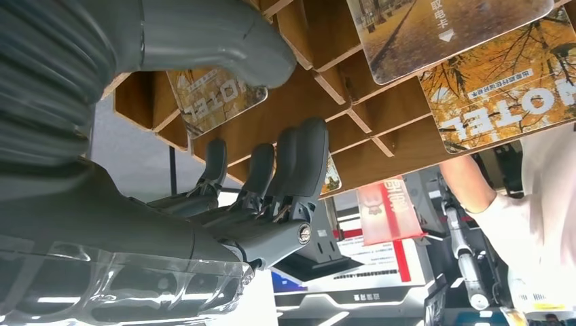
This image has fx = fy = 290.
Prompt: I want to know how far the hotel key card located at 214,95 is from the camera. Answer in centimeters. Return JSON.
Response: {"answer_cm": 13.9}

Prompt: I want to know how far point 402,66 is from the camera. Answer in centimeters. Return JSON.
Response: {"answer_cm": 11.1}

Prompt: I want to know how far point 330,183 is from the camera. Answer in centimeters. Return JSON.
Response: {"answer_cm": 18.2}

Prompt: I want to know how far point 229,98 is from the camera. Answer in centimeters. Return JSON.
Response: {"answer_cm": 13.6}

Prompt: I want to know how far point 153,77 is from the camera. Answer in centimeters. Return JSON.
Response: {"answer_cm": 18.8}

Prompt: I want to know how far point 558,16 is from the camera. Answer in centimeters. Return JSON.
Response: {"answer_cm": 11.4}

